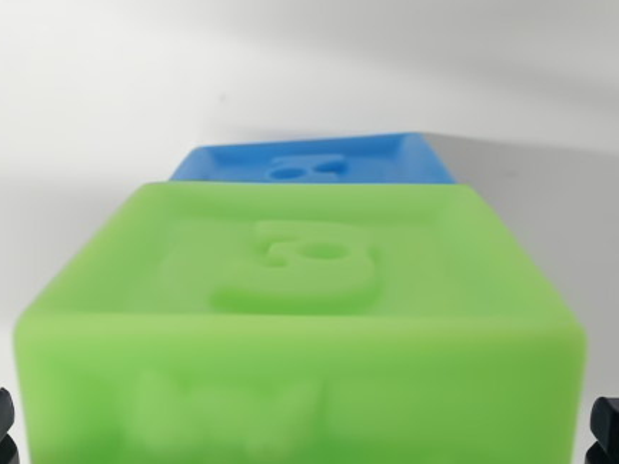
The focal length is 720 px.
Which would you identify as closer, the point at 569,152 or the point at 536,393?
the point at 536,393

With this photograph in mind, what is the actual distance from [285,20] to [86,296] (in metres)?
0.104

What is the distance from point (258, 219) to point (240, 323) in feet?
0.107

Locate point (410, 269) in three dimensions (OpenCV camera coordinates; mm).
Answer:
(12, 4, 86)

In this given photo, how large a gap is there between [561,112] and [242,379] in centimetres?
12.3

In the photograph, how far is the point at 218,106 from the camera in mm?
168

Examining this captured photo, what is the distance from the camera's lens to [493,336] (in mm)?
69

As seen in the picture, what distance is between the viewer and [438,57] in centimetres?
16.4

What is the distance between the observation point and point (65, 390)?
7.1 centimetres

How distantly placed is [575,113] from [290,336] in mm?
121

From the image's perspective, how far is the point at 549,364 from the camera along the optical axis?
0.069m

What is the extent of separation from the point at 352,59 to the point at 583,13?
5.2 cm

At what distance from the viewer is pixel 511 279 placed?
81 millimetres

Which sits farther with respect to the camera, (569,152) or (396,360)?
(569,152)

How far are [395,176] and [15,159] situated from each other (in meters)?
0.093

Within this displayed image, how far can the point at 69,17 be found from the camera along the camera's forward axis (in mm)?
163

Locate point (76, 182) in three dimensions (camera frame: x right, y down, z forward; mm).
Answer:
(-56, -12, 174)

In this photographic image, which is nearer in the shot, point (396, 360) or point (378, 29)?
point (396, 360)

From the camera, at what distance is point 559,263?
6.98 inches

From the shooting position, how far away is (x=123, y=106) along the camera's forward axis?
0.169 metres

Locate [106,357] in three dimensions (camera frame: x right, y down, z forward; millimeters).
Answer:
(-19, 12, 70)
